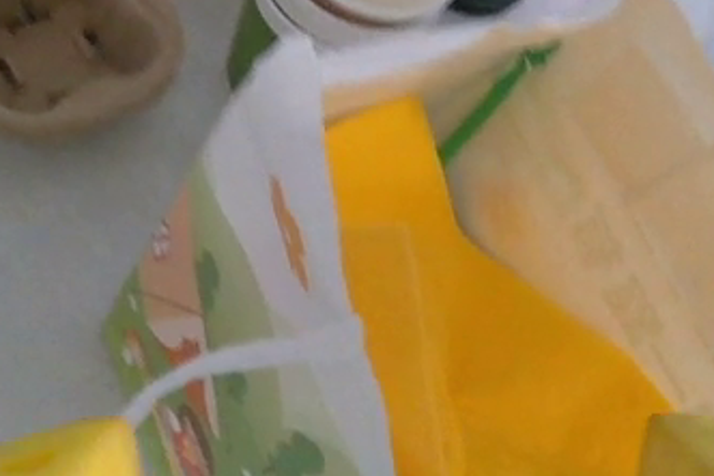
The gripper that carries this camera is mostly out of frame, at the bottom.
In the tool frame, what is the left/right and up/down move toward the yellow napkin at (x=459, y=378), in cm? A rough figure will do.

Right: 3 centimetres, down: 13 centimetres.

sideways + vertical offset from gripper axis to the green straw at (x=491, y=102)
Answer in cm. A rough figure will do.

Right: 4 centimetres, down: 4 centimetres.

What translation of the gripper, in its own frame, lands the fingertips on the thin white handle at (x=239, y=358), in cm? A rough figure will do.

Left: 3 centimetres, down: 4 centimetres, forward: 6 centimetres.

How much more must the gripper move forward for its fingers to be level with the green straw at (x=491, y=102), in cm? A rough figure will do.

20 centimetres.

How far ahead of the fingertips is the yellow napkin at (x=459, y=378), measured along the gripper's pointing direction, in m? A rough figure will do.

0.16 metres.

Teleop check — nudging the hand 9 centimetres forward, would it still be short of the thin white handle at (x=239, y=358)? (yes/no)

No.

